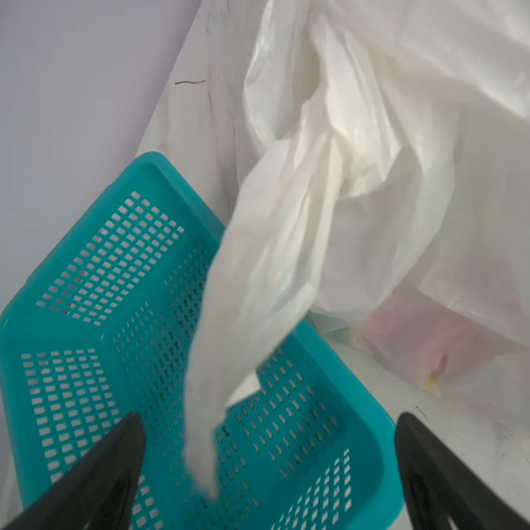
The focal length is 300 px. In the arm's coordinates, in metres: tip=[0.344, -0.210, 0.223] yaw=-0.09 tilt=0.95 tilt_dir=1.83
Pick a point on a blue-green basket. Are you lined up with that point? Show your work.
Blue-green basket: pixel (95, 328)
Where the gripper would land, going straight down: (342, 416)
Gap right in the image ≈ -0.325 m
Gap up in the image ≈ 0.088 m
Image right, in the arm's axes = (cos(yaw), sin(yaw)) = (cos(-0.09), sin(-0.09)) = (0.996, -0.090)
Image up, in the arm's axes = (-sin(yaw), cos(yaw)) = (0.090, 0.996)
Move = gap right × image right + gap up × image up = -0.325 × (0.996, -0.090) + 0.088 × (0.090, 0.996) = (-0.316, 0.117) m
New position = tip + move = (0.344, -0.210) + (-0.316, 0.117) = (0.028, -0.093) m
Distance to move = √((-0.316)² + 0.117²) = 0.337 m
Lined up (within 0.02 m)? 0.337 ≥ 0.02, so no
